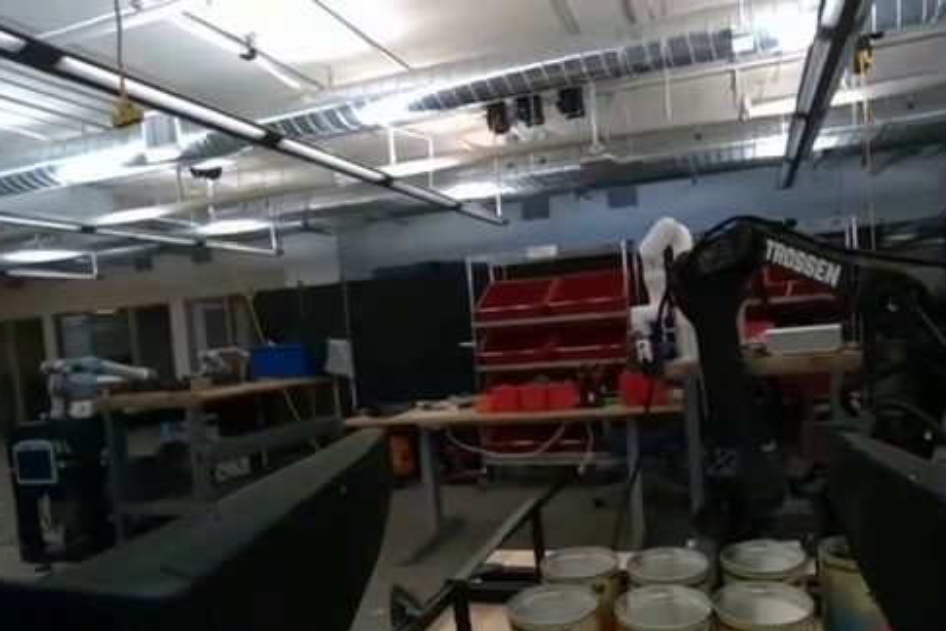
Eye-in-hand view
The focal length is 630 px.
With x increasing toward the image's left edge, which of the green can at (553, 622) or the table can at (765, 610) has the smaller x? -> The table can.
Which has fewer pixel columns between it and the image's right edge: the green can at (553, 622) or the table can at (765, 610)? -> The table can.
